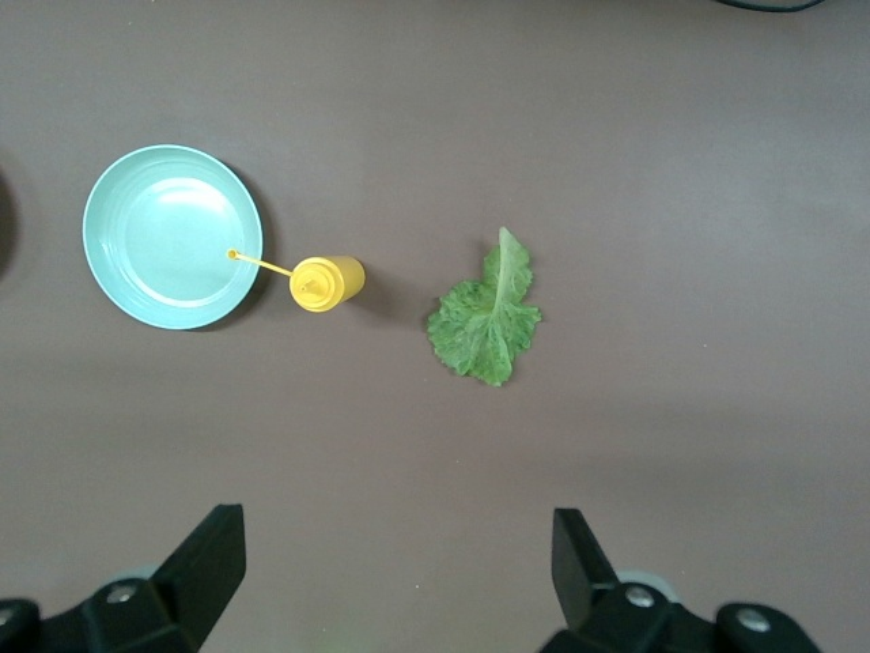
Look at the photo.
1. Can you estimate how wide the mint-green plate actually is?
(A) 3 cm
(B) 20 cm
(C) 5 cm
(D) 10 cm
(B) 20 cm
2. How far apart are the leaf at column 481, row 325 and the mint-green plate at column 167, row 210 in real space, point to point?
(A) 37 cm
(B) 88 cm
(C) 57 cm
(A) 37 cm
